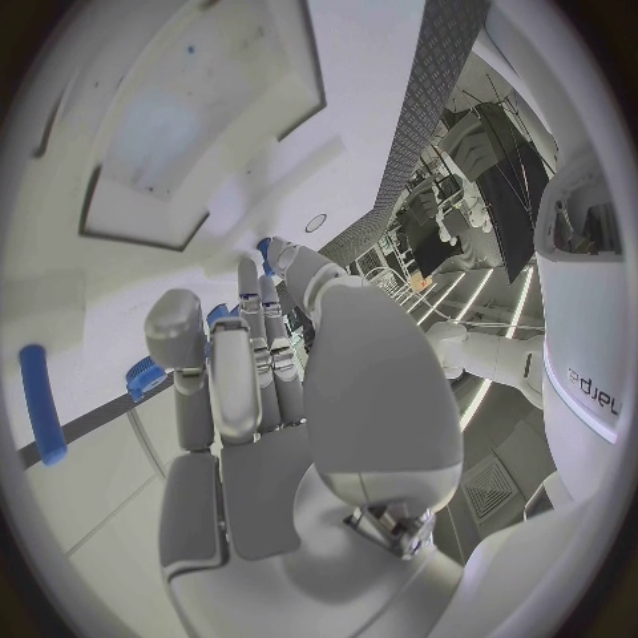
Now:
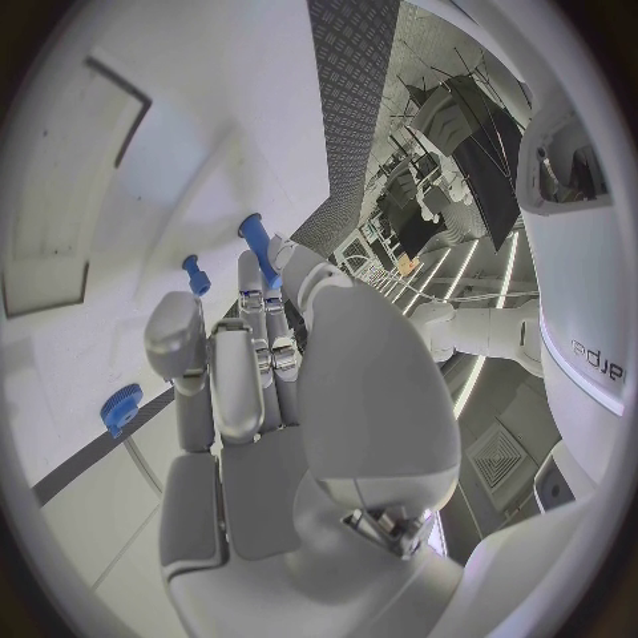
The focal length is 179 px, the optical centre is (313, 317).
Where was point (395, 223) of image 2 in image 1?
[412, 240]
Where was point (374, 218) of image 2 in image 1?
[391, 231]
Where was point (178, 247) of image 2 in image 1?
[256, 226]
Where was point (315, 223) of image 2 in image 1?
[351, 230]
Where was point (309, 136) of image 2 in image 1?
[374, 157]
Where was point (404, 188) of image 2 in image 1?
[425, 206]
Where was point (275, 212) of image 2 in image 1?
[331, 214]
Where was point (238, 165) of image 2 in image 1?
[324, 169]
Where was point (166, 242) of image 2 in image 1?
[250, 218]
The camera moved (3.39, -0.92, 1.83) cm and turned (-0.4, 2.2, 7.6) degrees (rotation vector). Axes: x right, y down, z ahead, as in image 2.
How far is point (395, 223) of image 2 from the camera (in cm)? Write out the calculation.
Match in image 1: (412, 240)
Lens distortion: too large to triangulate
Depth by eye ≈ 237.9 cm
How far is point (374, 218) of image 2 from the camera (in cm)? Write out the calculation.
Match in image 1: (391, 231)
Lens distortion: too large to triangulate
Depth by eye ≈ 285.0 cm
